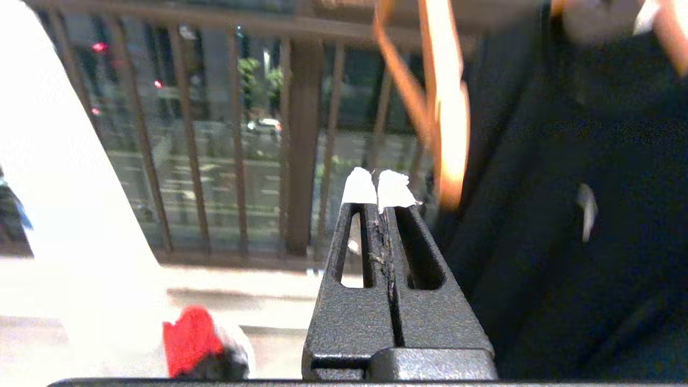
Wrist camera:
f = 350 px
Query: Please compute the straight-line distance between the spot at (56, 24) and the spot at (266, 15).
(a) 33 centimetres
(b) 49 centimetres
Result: (b)
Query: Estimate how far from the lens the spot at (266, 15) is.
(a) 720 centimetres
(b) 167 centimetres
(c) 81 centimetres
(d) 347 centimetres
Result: (c)
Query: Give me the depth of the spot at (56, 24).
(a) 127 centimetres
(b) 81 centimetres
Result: (b)
